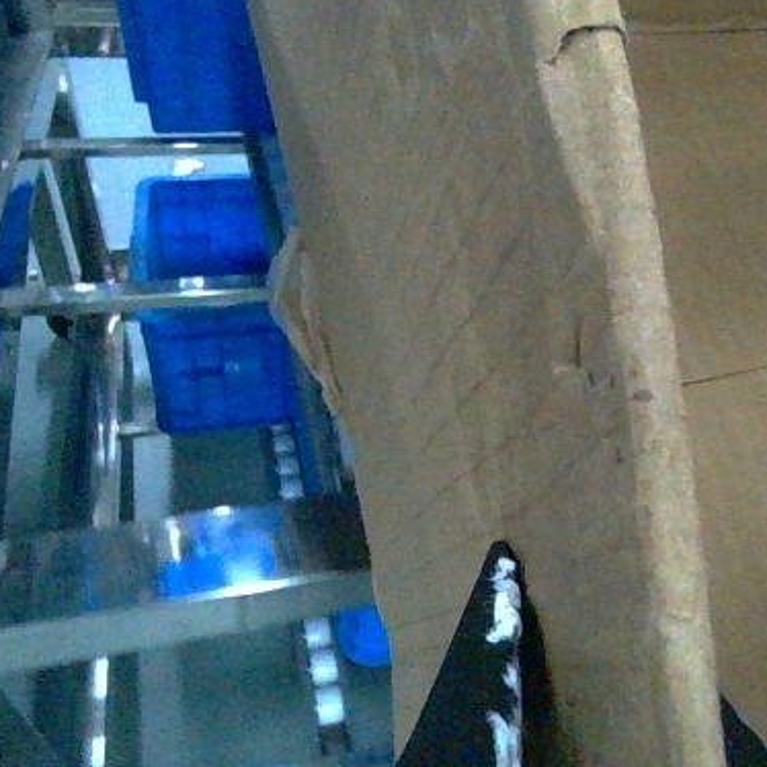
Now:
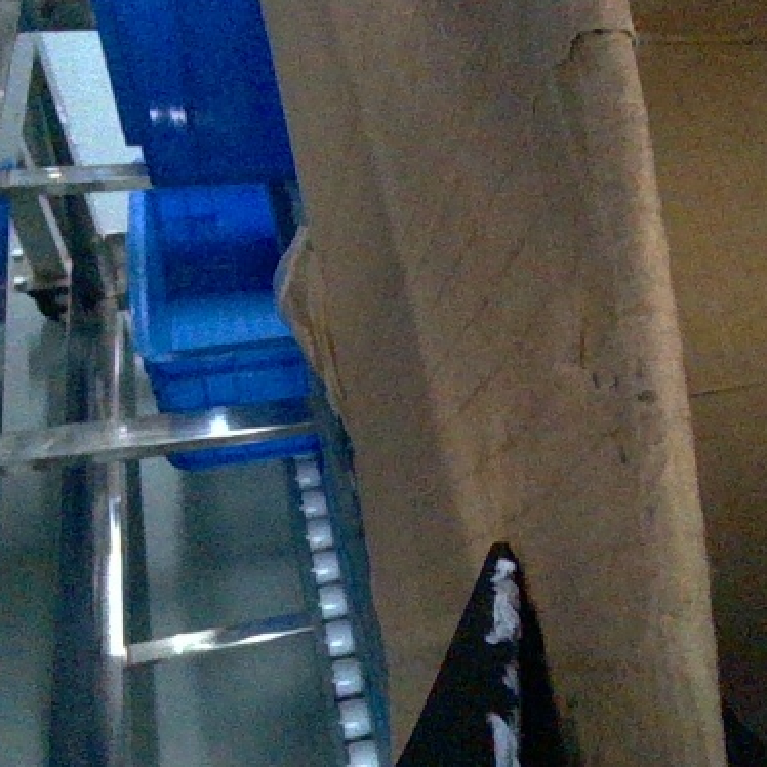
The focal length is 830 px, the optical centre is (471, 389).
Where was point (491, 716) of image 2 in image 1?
on the gripper
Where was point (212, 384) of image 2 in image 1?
[199, 346]
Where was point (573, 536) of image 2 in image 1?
on the gripper
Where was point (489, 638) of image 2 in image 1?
on the gripper
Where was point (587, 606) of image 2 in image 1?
on the gripper
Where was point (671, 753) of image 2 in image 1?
on the gripper
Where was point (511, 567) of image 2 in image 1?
on the gripper
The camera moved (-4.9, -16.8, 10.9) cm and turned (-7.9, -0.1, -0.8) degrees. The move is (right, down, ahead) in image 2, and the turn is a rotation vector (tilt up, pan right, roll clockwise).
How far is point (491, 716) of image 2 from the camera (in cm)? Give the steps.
Same point in image 1: it moves with the camera, so can't triangulate
Estimated depth ≈ 6.6 cm
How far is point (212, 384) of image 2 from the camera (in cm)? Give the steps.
Same point in image 1: (199, 346)
Lens distortion: small
Corrected for the turn = (199, 346) rotated by (7.9, 0.1, 0.8) degrees = (197, 226)
Shift in y = 226 − 384 = -158 px
Pixels from centre = 226 − 389 = -163 px
Depth = (focal length × move down − pixels from centre × move ahead) / shift = (830 × (-16.8) − (-163) × 10.9) / (-158) = (-13944 − (-1776.7)) / (-158) = -12167.3 / (-158) = 77.0 cm
